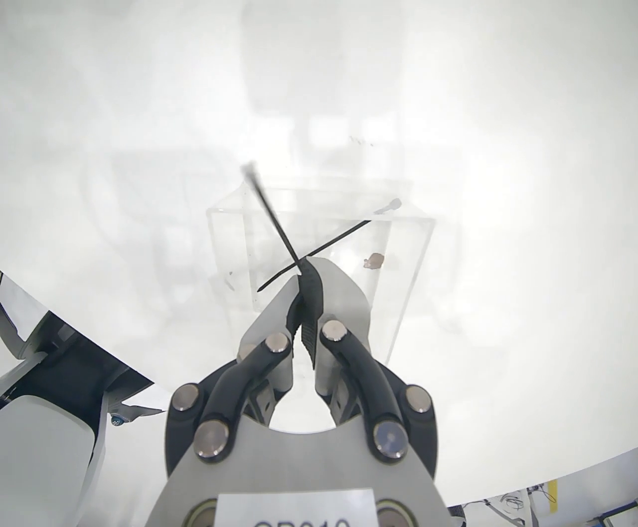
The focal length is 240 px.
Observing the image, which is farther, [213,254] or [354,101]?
[213,254]

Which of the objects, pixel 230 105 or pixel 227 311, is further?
pixel 227 311

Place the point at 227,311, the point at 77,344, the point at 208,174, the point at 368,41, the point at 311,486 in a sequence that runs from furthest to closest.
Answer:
1. the point at 77,344
2. the point at 227,311
3. the point at 208,174
4. the point at 368,41
5. the point at 311,486

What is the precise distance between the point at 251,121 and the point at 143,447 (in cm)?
200.3

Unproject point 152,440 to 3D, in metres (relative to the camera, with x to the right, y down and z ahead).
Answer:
(-0.899, 1.025, 1.371)

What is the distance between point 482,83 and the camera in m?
0.10

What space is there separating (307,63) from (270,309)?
0.12 metres

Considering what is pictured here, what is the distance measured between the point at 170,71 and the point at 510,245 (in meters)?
0.22

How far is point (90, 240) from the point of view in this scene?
0.521 feet

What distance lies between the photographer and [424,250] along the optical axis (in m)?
0.15

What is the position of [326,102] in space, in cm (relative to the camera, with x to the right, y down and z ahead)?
(1.0, -8.0, 11.2)

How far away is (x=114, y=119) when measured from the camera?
0.12m

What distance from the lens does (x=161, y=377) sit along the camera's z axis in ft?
0.77

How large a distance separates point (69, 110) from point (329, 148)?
141 millimetres

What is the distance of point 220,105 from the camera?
11.5 cm

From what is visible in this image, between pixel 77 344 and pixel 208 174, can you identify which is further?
pixel 77 344

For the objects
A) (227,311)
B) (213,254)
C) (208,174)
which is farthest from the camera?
(227,311)

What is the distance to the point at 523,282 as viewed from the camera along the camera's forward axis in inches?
6.23

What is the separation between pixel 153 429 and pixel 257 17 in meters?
1.79

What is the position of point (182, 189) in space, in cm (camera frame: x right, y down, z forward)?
(-7.3, -4.4, 13.9)

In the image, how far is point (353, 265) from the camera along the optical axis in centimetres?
16.0

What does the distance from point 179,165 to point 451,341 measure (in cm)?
23.2

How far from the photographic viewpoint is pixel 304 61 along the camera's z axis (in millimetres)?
104
